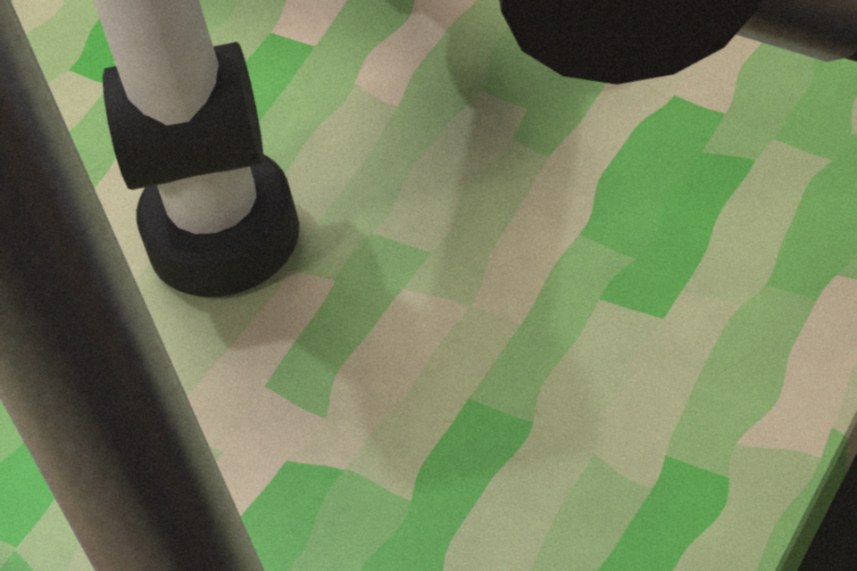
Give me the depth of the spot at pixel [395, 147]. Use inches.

50.0 in.

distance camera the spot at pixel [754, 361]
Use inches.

45.0 in.

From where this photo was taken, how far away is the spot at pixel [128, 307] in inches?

25.4 in.

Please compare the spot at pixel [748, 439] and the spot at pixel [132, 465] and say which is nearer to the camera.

The spot at pixel [132, 465].

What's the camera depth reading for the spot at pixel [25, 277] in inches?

23.9 in.

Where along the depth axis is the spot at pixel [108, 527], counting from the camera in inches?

27.4 in.

